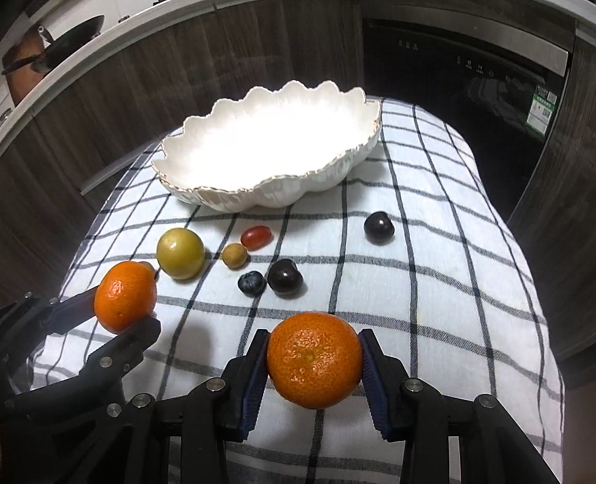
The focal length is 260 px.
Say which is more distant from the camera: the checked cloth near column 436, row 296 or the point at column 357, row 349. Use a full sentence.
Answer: Between the checked cloth near column 436, row 296 and the point at column 357, row 349, the more distant from the lens is the checked cloth near column 436, row 296.
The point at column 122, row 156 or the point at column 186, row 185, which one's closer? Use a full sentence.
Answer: Of the point at column 186, row 185 and the point at column 122, row 156, the lower depth value goes to the point at column 186, row 185.
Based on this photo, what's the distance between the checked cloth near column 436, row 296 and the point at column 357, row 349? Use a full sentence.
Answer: The checked cloth near column 436, row 296 and the point at column 357, row 349 sit about 11.9 centimeters from each other.
